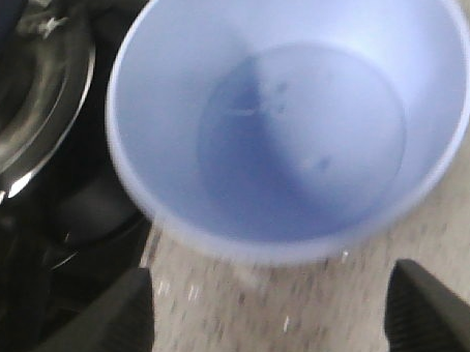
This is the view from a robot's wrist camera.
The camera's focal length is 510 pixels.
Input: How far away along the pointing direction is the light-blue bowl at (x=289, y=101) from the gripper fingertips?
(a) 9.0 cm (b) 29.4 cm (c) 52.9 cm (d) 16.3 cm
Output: (d) 16.3 cm
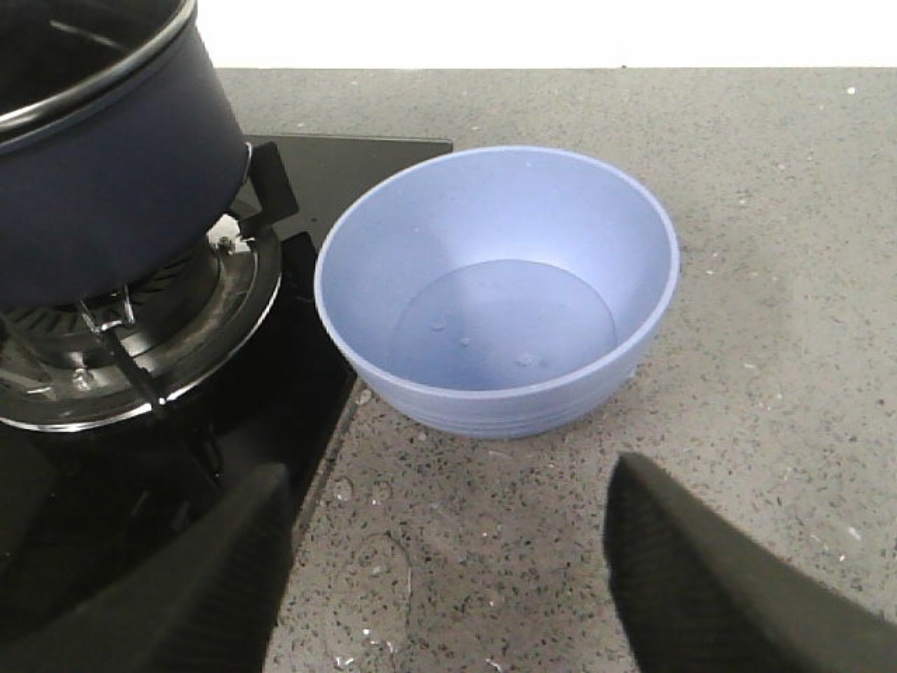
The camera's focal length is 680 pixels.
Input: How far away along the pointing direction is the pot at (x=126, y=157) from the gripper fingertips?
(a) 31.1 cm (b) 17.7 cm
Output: (b) 17.7 cm
